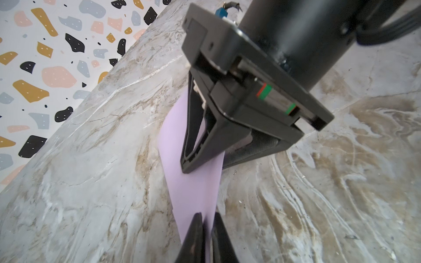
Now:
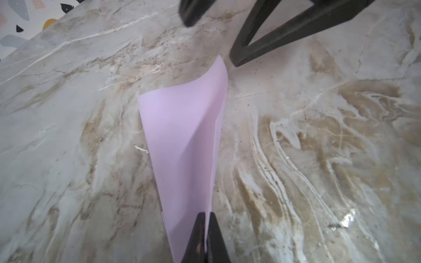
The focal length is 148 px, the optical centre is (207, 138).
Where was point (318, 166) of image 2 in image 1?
[332, 183]
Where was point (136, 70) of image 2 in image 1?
[170, 108]
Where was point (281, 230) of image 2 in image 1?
[301, 241]
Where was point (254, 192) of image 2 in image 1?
[275, 208]
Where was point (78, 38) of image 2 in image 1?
[124, 85]
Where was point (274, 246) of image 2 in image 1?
[296, 254]
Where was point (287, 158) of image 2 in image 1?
[303, 176]
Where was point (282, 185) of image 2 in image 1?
[300, 201]
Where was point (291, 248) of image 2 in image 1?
[311, 256]
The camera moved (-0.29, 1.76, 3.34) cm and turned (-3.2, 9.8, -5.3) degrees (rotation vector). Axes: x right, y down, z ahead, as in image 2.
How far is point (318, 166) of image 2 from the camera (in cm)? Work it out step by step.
In image 1: (332, 183)
Lens distortion: small
Without the rotation = (332, 183) rotated by (3.2, -9.8, 5.3) degrees = (289, 178)
Shift in x = 289 - 318 = -29 px
Pixels from centre = 289 - 207 = 82 px
Depth = (focal length · move right - pixels from centre · move ahead) / shift = (148 · (-0.29) - 82 · 3.34) / (-29) = (-42.92 - 273.88) / (-29) = -316.8 / (-29) = 10.9 cm
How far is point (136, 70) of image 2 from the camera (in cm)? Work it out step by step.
In image 1: (170, 108)
Lens distortion: small, but non-square pixels can throw off triangulation
Depth ≈ 19.9 cm
